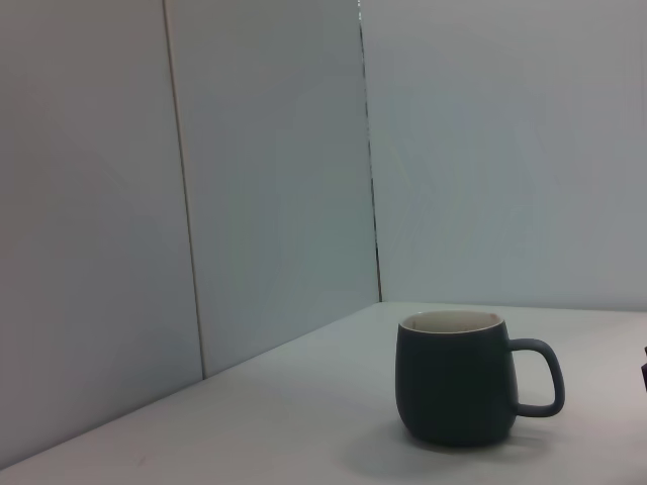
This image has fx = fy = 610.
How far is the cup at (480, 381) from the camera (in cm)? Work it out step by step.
True span ≈ 10.5 cm
Opposite edges: (480, 312), (480, 445)
Span in pixels = 445 - 312 = 133 px
Distance from the camera = focal length × true span / span in pixels = 610 × 10.5 / 133 = 48.2 cm
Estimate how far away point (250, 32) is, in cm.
74.5
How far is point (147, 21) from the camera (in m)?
0.61
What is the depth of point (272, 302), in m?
0.78
